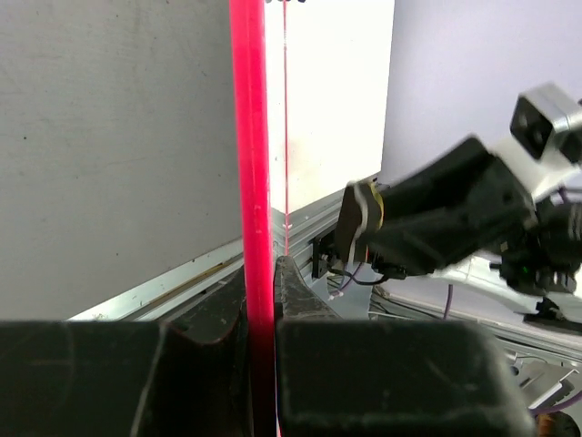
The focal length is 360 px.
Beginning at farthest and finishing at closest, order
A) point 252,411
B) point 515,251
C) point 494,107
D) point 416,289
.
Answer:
point 416,289 > point 494,107 > point 515,251 > point 252,411

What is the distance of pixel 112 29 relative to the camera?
0.719 feet

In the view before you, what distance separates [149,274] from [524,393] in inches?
32.87

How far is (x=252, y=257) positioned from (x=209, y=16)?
27.5 cm

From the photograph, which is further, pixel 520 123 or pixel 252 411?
pixel 520 123

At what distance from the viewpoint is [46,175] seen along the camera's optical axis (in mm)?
201

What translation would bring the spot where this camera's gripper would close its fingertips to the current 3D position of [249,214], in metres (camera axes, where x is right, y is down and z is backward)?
(-0.002, -0.018, 0.075)

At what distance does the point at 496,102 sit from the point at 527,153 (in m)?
0.508

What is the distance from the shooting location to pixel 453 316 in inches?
32.84

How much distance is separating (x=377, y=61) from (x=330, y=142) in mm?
235

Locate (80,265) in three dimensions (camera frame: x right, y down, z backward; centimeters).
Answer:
(-13.1, 2.8, -22.8)

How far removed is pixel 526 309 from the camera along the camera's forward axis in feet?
1.773

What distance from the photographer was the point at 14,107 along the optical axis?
182 millimetres

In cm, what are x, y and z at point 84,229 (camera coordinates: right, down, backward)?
(-12.8, 0.5, -22.6)

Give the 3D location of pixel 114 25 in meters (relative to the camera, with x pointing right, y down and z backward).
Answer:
(-0.106, -0.122, -0.219)

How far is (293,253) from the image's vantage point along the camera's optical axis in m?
0.489

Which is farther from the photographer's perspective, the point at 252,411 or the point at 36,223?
the point at 36,223

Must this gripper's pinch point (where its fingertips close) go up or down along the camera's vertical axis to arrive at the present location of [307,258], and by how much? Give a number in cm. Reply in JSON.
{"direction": "down", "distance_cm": 3.7}

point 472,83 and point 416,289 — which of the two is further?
point 416,289

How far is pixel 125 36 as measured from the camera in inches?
8.97

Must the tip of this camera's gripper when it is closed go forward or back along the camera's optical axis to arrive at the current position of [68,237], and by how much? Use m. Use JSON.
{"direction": "forward", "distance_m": 0.069}

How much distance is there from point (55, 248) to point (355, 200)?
0.200 metres

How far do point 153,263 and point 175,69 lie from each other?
14.9cm

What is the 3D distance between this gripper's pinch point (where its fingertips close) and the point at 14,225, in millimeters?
148

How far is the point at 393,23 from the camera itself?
2.407ft

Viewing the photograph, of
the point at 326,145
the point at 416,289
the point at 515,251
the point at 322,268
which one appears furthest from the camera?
the point at 416,289

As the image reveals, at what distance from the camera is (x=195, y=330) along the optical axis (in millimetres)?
71
